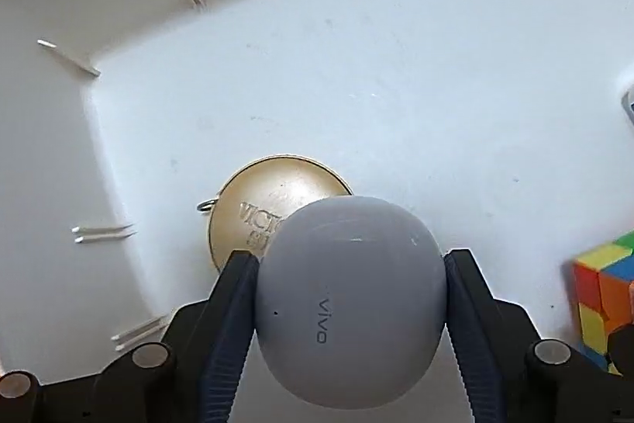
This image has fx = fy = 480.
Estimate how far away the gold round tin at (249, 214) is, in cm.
15.9
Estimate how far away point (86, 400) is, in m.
0.07
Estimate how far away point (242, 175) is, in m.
0.15
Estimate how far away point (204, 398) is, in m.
0.07
